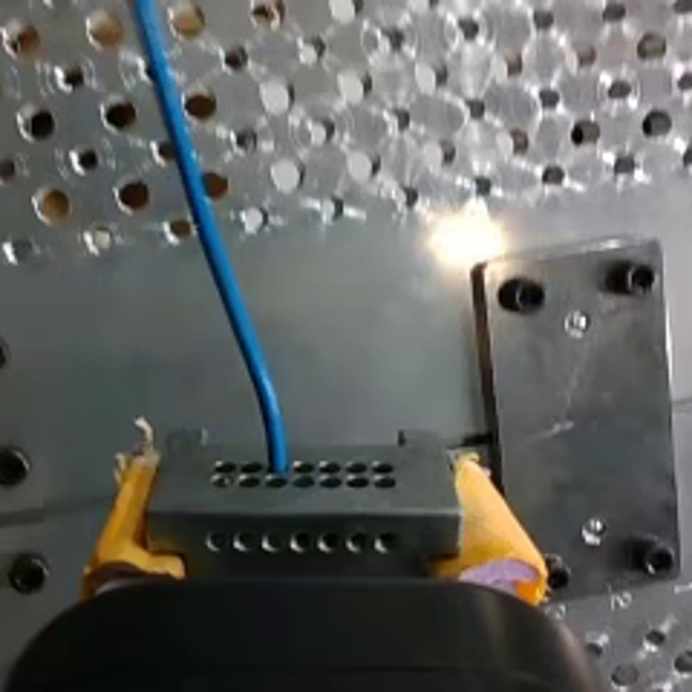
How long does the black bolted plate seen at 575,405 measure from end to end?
Maybe 9.9 cm.
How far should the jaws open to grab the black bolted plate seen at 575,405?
About 5.2 cm.
